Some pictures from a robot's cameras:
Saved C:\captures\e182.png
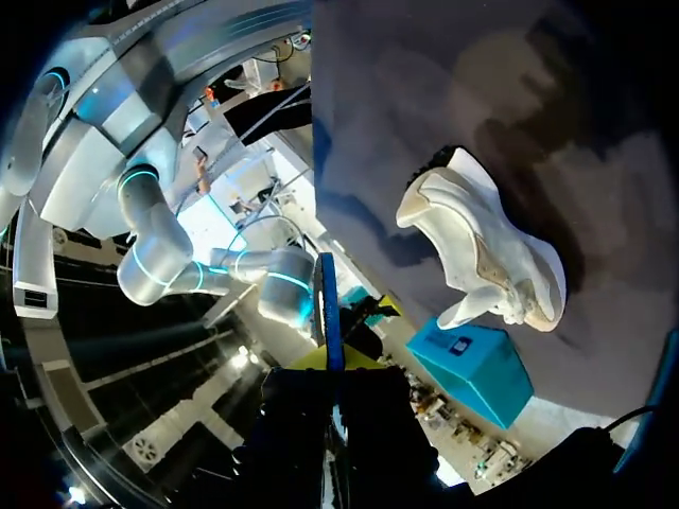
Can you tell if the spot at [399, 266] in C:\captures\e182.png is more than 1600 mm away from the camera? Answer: Nope
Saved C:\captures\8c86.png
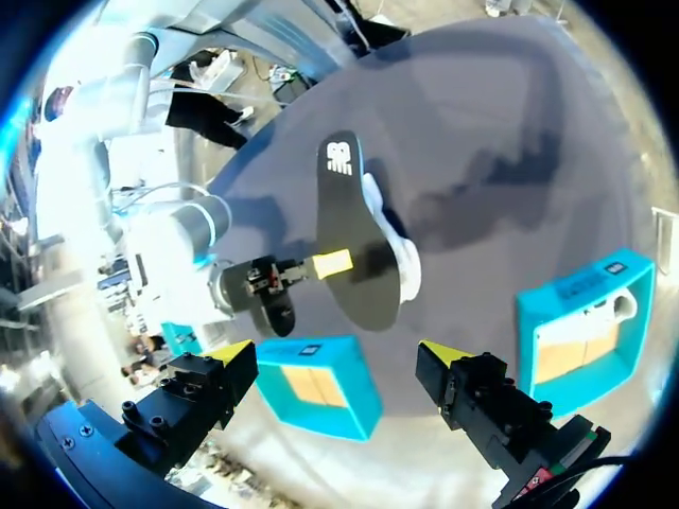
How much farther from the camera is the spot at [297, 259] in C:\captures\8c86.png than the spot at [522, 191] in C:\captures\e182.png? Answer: 415 mm
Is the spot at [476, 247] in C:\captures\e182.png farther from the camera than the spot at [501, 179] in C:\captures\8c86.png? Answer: Nope
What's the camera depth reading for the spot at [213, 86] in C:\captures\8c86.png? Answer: 1415 mm
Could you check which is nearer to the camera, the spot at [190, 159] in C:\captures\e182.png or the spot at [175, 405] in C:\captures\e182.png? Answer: The spot at [190, 159] in C:\captures\e182.png
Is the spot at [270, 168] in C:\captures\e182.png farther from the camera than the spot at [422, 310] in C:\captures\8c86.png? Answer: Yep
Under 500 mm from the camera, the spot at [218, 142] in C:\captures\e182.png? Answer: Nope
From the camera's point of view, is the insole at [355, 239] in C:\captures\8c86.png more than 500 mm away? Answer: Nope
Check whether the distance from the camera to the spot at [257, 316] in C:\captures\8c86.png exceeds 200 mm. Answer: Yep
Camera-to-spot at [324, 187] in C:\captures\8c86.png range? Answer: 265 mm
